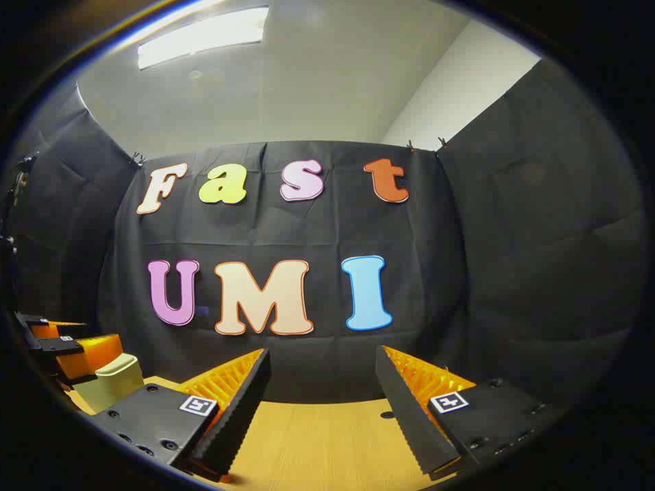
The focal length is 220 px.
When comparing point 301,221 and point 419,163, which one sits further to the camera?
point 419,163

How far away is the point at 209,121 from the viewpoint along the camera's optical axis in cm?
174.5

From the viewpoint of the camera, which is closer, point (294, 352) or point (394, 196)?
point (294, 352)

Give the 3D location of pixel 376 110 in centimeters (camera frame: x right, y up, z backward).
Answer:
(48.4, 149.7, -177.1)

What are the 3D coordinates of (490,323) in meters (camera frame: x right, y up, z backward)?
(0.575, -0.287, -0.586)

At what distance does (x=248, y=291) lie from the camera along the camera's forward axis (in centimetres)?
68.1

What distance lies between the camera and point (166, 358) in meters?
0.59

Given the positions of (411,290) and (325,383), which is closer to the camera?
(325,383)

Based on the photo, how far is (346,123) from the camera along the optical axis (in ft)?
6.67

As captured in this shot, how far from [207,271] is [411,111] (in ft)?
6.27

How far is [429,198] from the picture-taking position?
858 millimetres

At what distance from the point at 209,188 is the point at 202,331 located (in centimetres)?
66.0

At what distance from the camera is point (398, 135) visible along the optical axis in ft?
5.60

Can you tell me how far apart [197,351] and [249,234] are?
52.1cm

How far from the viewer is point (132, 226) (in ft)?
2.41

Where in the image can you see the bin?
(115, 382)

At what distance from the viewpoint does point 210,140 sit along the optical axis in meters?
2.07

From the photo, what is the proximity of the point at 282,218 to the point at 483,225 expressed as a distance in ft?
2.44
